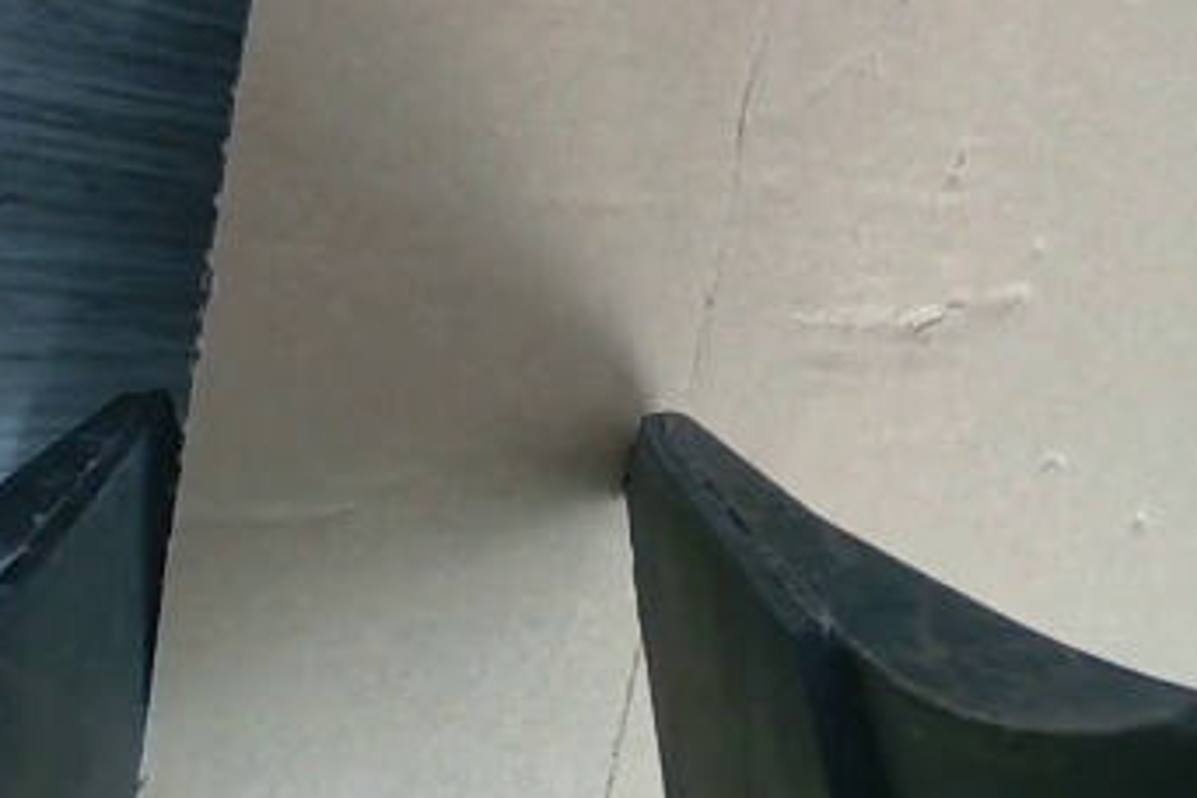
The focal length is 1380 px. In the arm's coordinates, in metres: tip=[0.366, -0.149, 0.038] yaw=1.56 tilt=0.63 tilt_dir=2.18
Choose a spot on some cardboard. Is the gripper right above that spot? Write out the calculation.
Cardboard: pixel (894, 5)
Going straight down, the gripper lands at: (390, 410)
Offset right in the picture ≈ 0.070 m
Offset up in the picture ≈ 0.034 m
Picture right, in the arm's axes = (cos(yaw), sin(yaw)) = (cos(1.56), sin(1.56)) = (0.011, 1.000)
Picture up, in the arm's axes = (-sin(yaw), cos(yaw)) = (-1.000, 0.011)
Move = offset right × picture right + offset up × picture up = 0.070 × (0.011, 1.000) + 0.034 × (-1.000, 0.011) = (-0.033, 0.070) m
Goal = tip + move = (0.366, -0.149) + (-0.033, 0.070) = (0.333, -0.079) m
Distance to move = √((-0.033)² + 0.070²) = 0.077 m
Lined up (within 0.02 m)? 0.077 ≥ 0.02, so no
